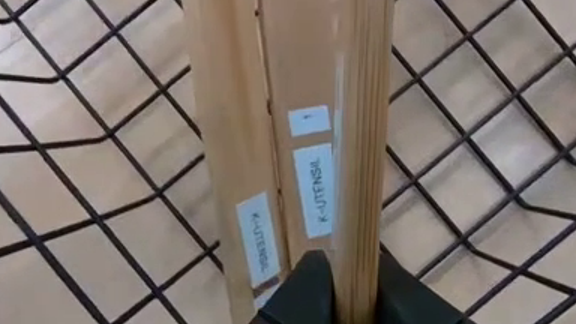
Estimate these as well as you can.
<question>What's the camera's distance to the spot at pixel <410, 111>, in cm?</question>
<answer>18.6 centimetres</answer>
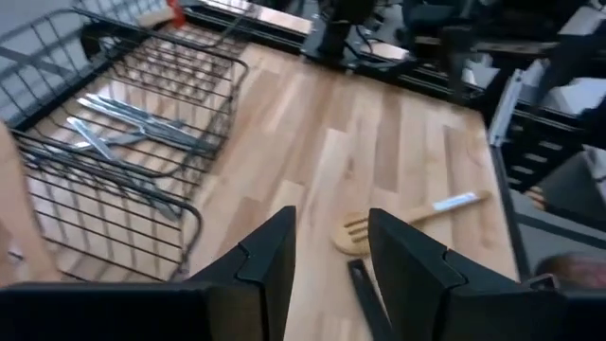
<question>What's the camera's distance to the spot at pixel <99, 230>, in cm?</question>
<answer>36.8 centimetres</answer>
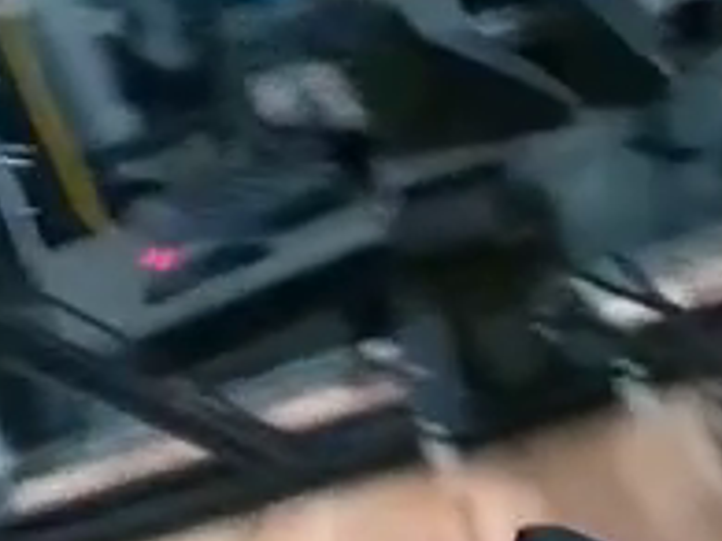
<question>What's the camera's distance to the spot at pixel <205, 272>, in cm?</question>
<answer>114.0 centimetres</answer>
